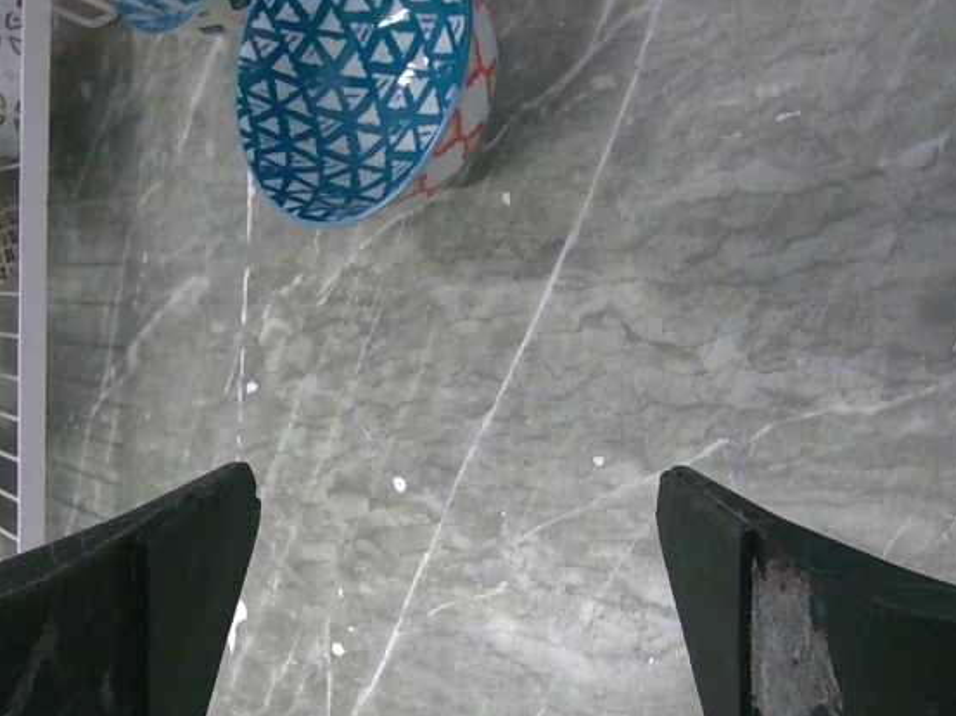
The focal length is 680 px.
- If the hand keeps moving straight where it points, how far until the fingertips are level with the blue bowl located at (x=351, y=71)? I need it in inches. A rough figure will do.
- 8 inches
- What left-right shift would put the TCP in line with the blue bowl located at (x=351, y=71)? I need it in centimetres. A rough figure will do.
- left: 5 centimetres
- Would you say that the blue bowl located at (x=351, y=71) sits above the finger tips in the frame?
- yes
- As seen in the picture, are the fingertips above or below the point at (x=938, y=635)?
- above
